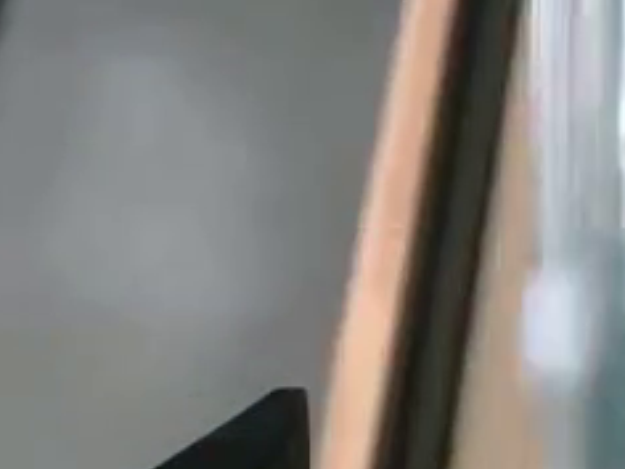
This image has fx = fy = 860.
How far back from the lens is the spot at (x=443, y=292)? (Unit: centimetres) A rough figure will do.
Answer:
28 centimetres
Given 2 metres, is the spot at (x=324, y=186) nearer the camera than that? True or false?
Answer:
true
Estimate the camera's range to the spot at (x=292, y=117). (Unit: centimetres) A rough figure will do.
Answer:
126 centimetres
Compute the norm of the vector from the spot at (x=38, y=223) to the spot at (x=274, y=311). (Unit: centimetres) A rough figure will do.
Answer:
45 centimetres
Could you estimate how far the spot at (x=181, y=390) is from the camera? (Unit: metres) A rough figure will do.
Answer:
1.20 metres
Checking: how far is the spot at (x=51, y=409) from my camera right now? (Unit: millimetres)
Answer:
1267 millimetres
